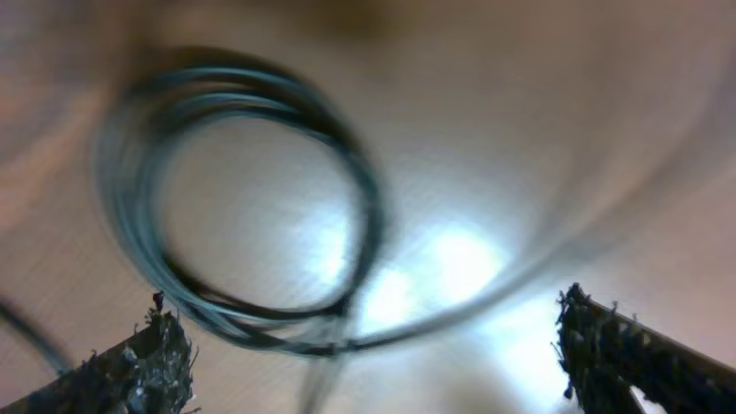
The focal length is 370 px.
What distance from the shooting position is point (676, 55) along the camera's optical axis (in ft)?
0.497

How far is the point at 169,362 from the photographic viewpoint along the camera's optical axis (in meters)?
0.087

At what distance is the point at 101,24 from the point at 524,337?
0.787 feet

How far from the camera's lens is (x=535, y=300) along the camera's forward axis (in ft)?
0.646

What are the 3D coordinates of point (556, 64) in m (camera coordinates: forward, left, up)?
(0.149, -0.077, 0.056)

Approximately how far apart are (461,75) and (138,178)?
0.136 m

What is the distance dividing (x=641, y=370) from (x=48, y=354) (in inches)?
9.42

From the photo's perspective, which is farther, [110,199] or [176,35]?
[110,199]

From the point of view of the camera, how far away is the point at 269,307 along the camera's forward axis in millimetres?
182

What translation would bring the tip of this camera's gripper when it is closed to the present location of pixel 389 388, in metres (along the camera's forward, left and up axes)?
(0.119, -0.014, -0.070)

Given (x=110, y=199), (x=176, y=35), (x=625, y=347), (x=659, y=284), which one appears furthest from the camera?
(x=659, y=284)

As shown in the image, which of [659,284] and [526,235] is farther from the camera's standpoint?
[659,284]

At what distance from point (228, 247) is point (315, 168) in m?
0.055

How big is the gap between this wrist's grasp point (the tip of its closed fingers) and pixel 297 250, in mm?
83

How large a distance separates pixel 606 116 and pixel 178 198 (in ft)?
0.608

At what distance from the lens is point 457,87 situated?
0.148m

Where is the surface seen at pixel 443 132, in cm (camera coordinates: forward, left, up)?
(15.5, -3.3, 3.0)

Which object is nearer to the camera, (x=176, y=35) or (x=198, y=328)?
(x=176, y=35)

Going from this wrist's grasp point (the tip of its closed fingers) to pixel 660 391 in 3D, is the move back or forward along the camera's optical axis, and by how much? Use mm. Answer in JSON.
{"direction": "back", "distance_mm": 34}

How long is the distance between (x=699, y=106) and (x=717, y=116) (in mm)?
11

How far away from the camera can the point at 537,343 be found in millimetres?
210

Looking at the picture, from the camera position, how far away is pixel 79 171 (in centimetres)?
14.8

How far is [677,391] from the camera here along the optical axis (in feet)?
0.197

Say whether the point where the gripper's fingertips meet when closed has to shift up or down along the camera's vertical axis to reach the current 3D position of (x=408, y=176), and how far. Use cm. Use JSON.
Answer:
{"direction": "up", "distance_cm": 4.7}

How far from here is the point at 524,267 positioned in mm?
188

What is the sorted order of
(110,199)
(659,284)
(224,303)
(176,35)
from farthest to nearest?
(659,284), (224,303), (110,199), (176,35)

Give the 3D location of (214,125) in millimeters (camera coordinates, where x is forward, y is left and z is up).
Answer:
(146, 59, 31)
